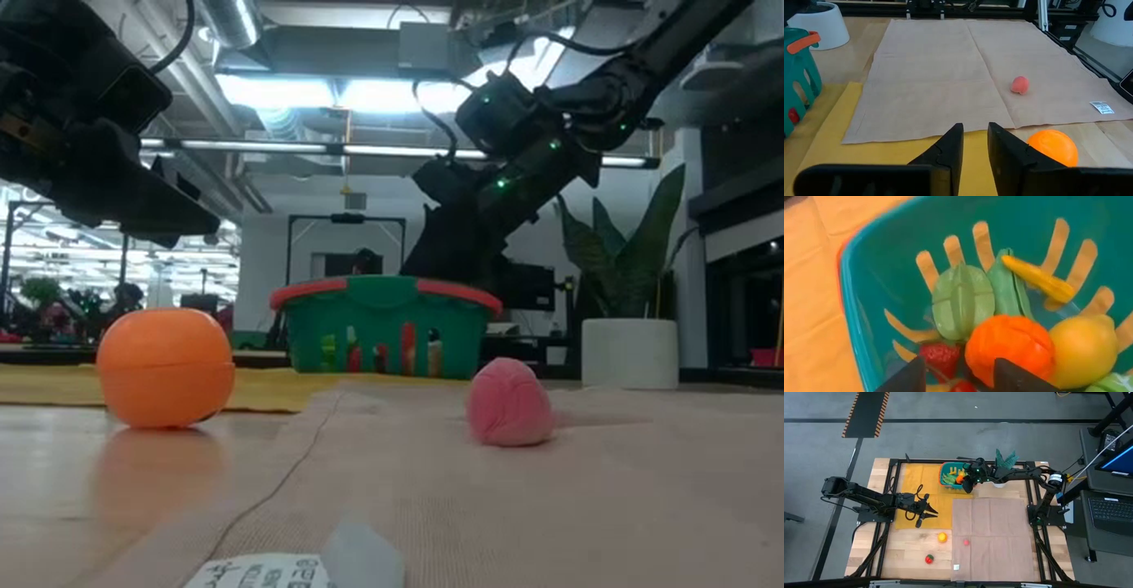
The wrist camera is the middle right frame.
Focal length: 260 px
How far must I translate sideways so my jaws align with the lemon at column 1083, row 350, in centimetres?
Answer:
Something like 7.6 centimetres right.
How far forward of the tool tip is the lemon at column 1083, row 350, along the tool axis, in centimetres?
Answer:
Looks like 4.4 centimetres.
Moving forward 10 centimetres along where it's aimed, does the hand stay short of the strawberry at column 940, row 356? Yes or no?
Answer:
No.
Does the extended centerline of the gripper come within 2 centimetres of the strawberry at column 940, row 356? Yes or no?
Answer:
No.
